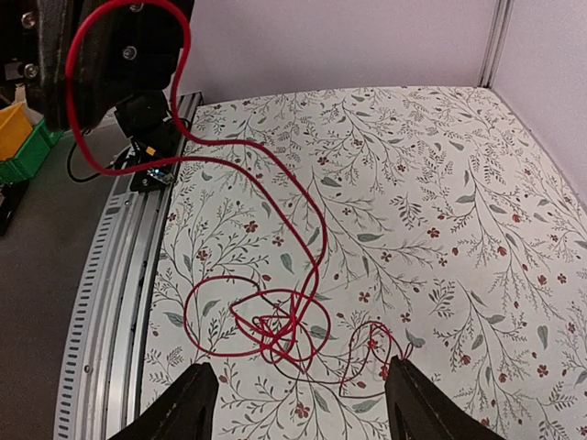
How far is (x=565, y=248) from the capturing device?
34.9 centimetres

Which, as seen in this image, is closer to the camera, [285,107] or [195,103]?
[285,107]

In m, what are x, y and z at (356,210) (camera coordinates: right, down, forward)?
(0.086, -0.010, 0.429)

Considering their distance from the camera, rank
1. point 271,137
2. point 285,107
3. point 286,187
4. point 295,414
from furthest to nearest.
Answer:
point 285,107, point 271,137, point 286,187, point 295,414

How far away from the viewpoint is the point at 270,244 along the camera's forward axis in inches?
16.02

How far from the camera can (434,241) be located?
0.39 m

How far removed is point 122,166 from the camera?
54.3 cm

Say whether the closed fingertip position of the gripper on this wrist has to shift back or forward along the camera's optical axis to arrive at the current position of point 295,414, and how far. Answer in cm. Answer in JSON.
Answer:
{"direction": "forward", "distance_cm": 18.1}

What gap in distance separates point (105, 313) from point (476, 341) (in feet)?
1.53

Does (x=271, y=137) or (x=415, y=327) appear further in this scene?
(x=271, y=137)

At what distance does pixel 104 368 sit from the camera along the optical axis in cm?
30.7

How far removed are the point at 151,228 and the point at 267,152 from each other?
22.5cm

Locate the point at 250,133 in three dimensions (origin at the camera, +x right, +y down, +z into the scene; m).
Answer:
(-0.081, -0.156, 0.560)

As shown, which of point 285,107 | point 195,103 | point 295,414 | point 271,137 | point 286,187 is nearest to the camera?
point 295,414

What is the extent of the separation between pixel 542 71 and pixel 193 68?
2.528 ft

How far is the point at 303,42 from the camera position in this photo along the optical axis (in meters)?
0.61

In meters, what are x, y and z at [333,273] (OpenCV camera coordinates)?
(0.047, 0.067, 0.372)

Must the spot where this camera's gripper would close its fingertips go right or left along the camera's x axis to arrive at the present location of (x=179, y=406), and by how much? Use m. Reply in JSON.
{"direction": "left", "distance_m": 0.032}

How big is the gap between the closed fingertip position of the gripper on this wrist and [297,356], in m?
0.24

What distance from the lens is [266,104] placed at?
617mm

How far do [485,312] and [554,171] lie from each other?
35.2 cm

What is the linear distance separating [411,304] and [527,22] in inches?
25.56

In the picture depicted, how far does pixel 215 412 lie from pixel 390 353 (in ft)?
0.65

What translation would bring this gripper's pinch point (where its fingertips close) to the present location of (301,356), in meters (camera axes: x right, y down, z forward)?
(0.006, 0.096, 0.220)

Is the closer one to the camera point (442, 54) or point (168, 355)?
point (168, 355)

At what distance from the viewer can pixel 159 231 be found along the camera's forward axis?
436 mm

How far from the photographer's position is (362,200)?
0.44 m
